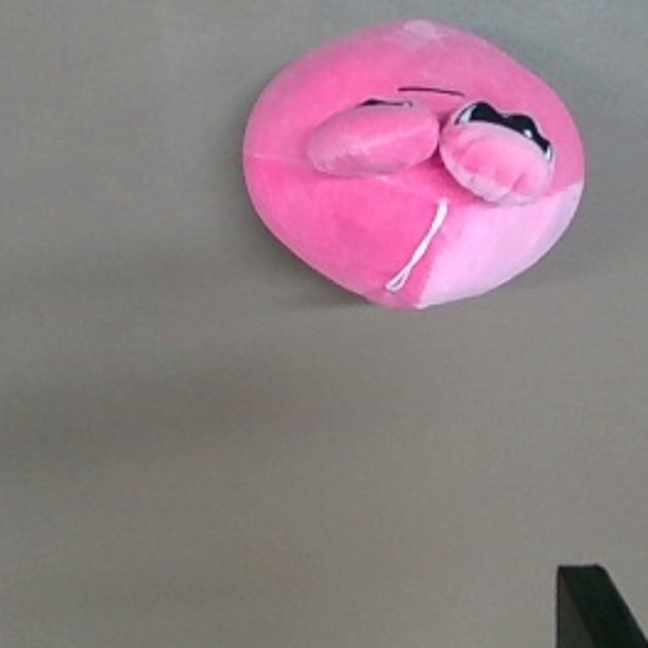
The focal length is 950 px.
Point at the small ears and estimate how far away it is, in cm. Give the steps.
Position in the image: (371, 141)
Opposite edges: (306, 146), (438, 130)
Span in the image = √((438 − 306)² + (146 − 130)²) = 133 px
Physical span ≈ 6.3 cm
Depth = focal length × physical span / span in the image = 950 × 6.3 / 133 = 45.0 cm
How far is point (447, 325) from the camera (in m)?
0.624
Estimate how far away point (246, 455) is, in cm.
63.7
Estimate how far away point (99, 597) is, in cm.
65.1
